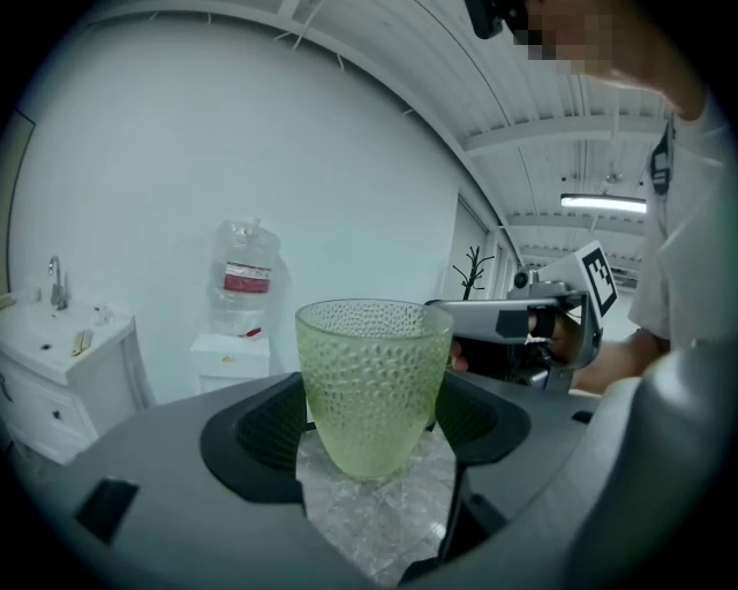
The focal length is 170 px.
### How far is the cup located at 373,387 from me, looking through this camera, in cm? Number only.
5.7

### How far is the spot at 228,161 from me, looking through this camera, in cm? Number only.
57.5

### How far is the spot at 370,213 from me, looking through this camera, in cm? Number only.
108.6

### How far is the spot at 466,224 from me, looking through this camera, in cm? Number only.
215.2

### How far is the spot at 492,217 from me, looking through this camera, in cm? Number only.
236.0

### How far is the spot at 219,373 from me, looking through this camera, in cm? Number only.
48.8

